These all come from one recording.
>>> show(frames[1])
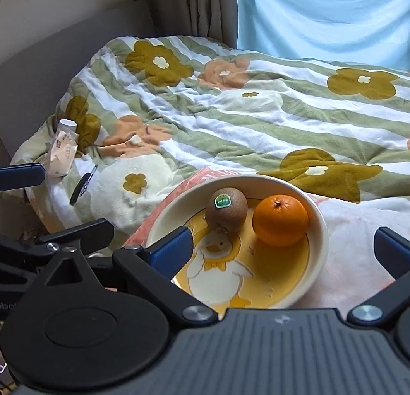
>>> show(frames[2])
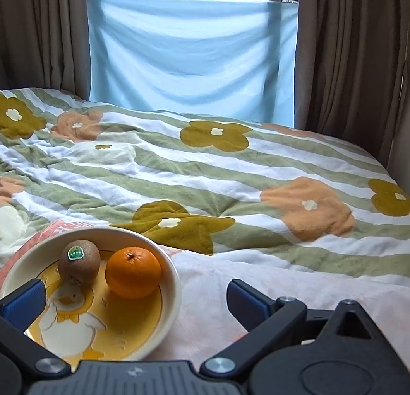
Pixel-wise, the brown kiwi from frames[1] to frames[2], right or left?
left
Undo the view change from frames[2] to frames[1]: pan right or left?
right
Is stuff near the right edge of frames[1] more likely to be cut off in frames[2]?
no
